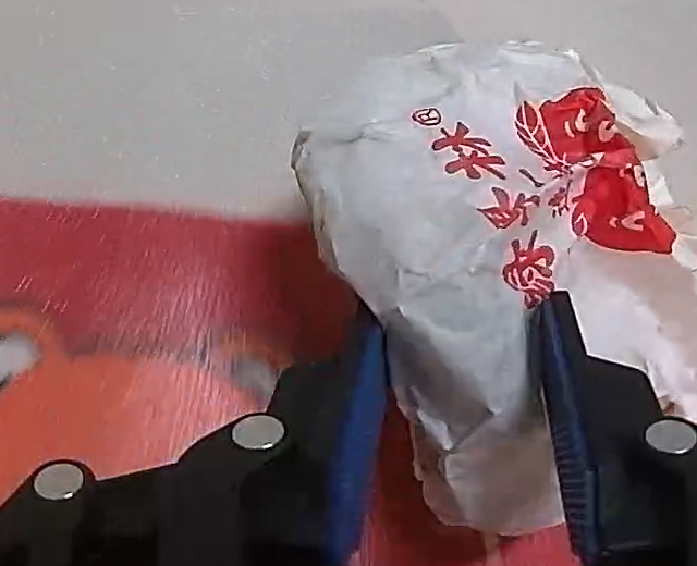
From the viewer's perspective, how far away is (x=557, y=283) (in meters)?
0.120

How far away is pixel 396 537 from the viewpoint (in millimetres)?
152

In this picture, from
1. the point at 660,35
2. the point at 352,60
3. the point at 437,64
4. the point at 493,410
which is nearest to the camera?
the point at 493,410

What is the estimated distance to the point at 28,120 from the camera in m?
0.171

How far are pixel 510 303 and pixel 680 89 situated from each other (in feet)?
0.655

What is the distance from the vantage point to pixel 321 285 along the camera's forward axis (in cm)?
17.5

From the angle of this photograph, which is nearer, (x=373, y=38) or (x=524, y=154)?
(x=524, y=154)

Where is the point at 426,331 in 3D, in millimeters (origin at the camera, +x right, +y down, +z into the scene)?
(13, 8, 110)

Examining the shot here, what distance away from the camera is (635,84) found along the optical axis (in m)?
0.247

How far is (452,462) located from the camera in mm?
116

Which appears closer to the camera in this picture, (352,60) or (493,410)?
(493,410)

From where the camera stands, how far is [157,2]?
0.656 ft

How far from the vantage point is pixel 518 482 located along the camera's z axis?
0.118m

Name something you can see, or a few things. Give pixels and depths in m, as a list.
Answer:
- crumpled white paper wrapper [520,196]: 0.122 m

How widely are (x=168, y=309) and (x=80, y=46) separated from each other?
0.290 ft

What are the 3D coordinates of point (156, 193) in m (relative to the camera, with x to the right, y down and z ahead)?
(-0.052, -0.022, 0.174)

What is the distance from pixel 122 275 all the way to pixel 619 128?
124mm

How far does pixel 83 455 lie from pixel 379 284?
0.269 ft
